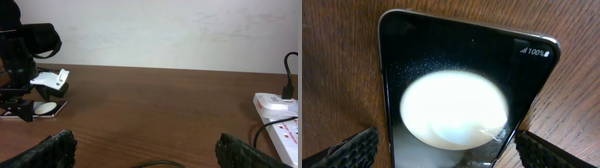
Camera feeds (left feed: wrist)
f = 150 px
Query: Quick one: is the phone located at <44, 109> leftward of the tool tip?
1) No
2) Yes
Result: 2
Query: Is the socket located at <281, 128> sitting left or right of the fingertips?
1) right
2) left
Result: 1
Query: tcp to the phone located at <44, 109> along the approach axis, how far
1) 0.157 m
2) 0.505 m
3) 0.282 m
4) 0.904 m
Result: 3
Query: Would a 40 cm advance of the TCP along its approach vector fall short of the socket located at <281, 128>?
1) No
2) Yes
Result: 1
